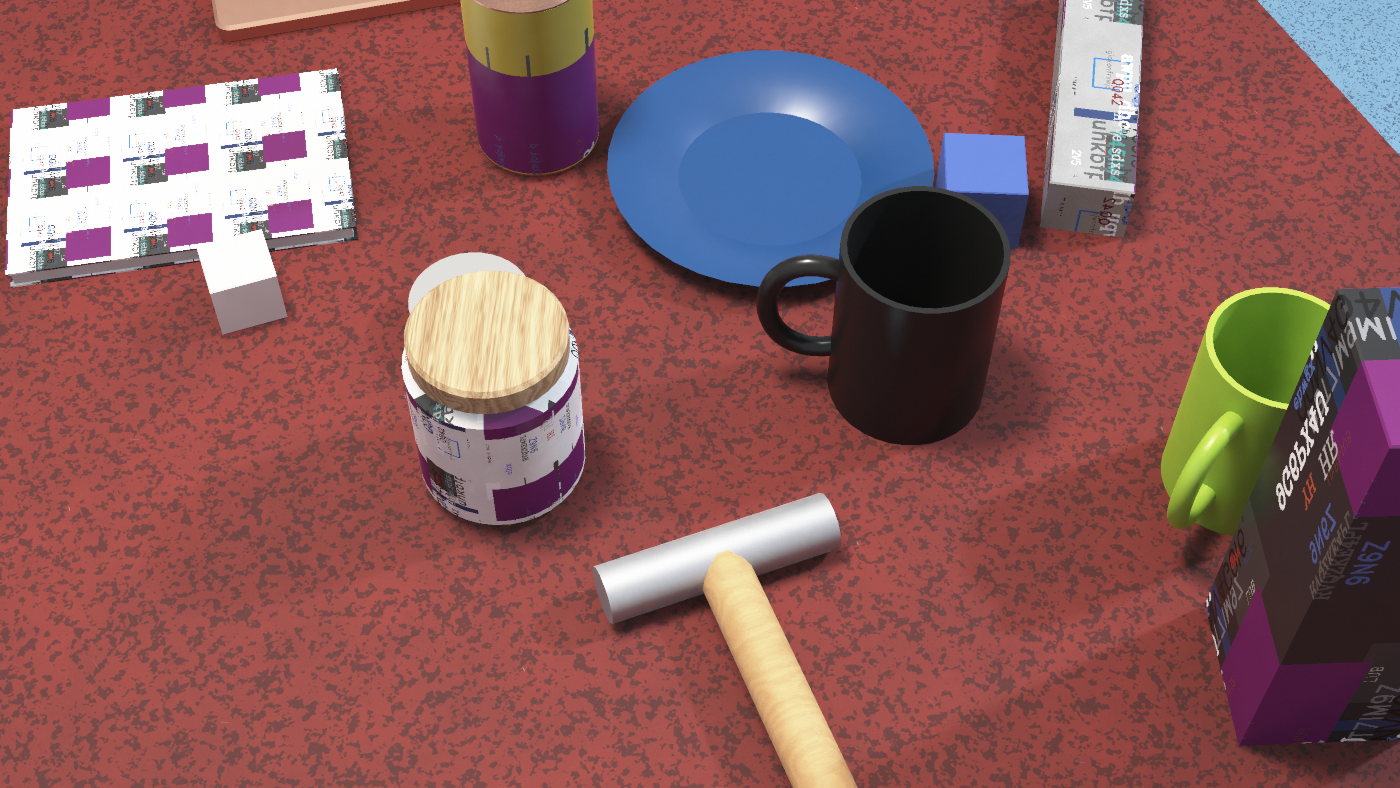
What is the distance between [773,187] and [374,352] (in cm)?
22.9

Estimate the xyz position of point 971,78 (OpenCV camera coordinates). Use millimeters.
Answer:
(152, -177, 1063)

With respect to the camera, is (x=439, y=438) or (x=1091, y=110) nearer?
(x=439, y=438)

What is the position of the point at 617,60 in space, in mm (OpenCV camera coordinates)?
(-47, -188, 1071)

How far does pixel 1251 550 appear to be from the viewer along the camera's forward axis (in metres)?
0.788

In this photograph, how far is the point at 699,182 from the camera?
1.008 m

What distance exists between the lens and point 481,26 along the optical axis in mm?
936

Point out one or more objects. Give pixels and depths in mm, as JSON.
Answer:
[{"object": "block", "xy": [242, 281], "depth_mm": 927}, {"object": "mug", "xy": [890, 343], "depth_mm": 853}]

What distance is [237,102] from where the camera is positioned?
103.4cm

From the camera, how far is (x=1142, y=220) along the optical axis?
999 mm

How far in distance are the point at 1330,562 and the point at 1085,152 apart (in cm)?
34.1

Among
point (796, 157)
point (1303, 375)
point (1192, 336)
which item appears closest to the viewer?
point (1303, 375)

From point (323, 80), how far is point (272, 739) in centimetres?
39.6

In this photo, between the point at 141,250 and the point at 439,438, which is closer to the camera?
the point at 439,438

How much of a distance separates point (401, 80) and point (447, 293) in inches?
10.50

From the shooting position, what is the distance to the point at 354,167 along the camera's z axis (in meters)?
1.019

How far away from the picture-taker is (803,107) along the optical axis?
1040mm

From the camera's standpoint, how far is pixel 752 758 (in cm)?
81.0
